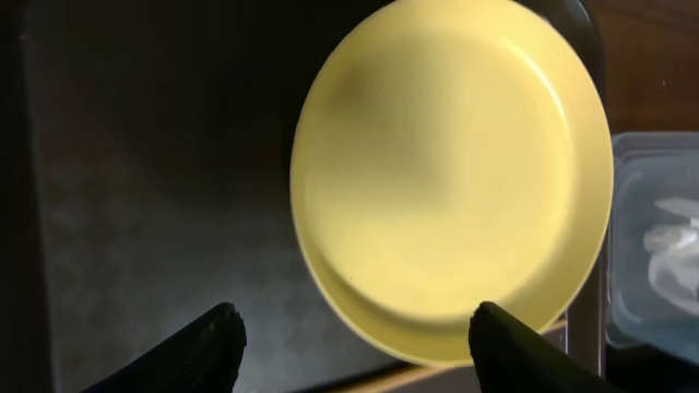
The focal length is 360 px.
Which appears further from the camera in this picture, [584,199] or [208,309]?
[584,199]

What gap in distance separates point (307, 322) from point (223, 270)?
0.05 metres

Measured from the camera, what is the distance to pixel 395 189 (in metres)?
0.18

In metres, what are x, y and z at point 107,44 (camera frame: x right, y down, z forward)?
(-0.100, -0.063, 0.144)

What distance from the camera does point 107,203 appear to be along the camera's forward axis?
14.7cm

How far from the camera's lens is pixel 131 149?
148 mm

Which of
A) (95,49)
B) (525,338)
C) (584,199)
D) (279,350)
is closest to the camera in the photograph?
(525,338)

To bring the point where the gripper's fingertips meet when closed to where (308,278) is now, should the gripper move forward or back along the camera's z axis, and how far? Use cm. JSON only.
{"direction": "forward", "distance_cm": 7.9}

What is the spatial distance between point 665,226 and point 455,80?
0.16m

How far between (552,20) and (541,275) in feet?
0.50

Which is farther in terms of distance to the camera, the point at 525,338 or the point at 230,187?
the point at 230,187

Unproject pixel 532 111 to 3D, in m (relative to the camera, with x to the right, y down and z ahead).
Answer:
(0.105, -0.050, 0.205)

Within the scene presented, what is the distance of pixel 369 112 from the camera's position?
179mm

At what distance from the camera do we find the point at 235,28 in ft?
0.52

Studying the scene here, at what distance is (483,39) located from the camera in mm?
191

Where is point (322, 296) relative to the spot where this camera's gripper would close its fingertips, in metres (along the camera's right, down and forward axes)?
(-0.014, 0.016, 0.082)

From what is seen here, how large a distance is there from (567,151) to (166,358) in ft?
0.74

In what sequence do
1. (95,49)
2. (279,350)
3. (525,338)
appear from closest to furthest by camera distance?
1. (525,338)
2. (95,49)
3. (279,350)

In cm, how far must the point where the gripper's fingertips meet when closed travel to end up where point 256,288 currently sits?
8.5

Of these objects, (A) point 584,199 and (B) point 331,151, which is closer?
(B) point 331,151

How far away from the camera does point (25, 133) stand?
0.14 metres

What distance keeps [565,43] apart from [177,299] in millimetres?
236

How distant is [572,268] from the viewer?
20.6cm

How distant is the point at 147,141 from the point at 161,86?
0.079 ft

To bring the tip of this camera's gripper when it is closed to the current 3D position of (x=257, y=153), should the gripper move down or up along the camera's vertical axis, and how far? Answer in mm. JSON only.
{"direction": "up", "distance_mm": 54}

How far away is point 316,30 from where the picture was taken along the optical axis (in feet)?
0.55

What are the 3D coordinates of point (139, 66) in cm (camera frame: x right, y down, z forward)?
(-9.0, -5.5, 14.8)
